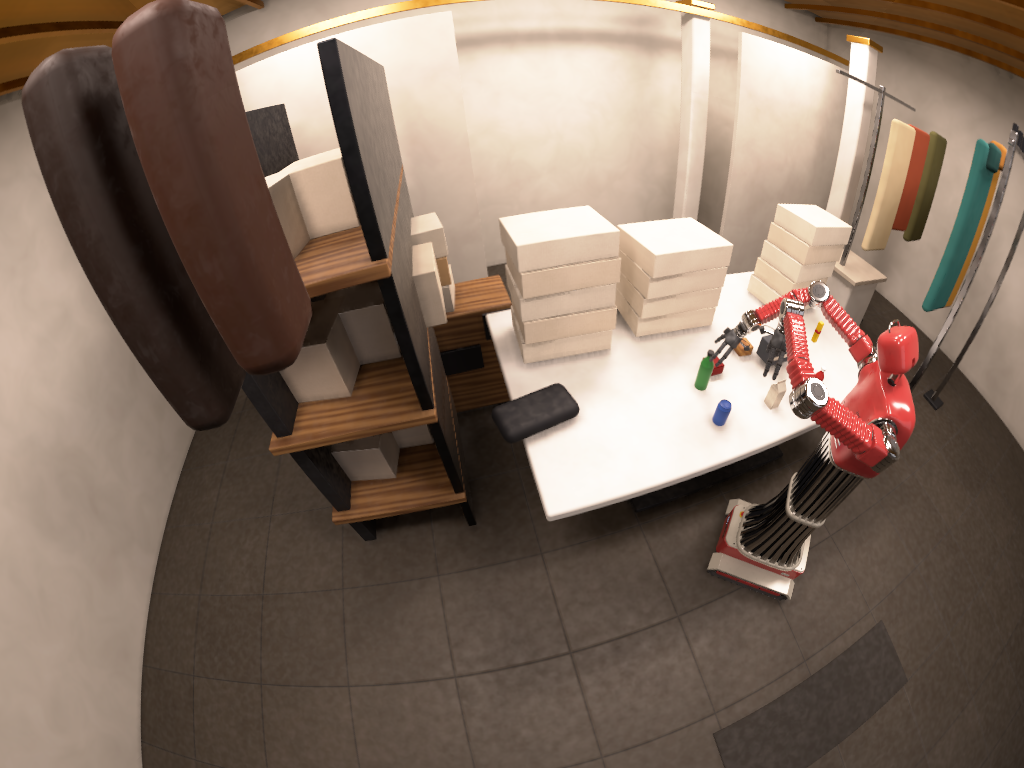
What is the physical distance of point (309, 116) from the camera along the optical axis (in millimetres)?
2046

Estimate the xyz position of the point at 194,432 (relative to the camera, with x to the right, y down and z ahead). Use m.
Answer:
(-3.110, 0.475, 3.001)

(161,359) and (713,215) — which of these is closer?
(161,359)

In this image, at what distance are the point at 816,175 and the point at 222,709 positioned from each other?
22.486 ft

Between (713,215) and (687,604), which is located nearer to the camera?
(687,604)

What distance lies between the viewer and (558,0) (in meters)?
2.55

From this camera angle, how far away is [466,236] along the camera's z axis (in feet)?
9.81

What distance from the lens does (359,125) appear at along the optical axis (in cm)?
87.2

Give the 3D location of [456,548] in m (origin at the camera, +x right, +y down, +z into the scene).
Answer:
(-0.323, 0.957, 2.160)

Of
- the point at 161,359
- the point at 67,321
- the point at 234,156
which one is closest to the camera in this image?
the point at 234,156

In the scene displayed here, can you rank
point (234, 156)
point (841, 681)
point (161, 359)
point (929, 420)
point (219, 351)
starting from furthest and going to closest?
point (929, 420)
point (841, 681)
point (219, 351)
point (161, 359)
point (234, 156)

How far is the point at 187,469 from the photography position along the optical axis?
268.3cm

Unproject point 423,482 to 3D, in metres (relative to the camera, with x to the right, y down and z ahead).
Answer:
(-0.473, 0.527, 2.044)

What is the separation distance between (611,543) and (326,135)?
127.20 inches

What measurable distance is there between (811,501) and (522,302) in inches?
60.48

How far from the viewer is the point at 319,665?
64.45 inches

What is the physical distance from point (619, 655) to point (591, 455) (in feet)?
3.63

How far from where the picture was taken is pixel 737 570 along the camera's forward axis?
5.679ft

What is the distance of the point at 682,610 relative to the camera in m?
1.75

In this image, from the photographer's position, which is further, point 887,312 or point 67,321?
point 887,312

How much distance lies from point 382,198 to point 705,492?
235.4cm

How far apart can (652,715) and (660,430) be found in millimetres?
1433

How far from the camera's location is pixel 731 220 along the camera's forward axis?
332.3 centimetres
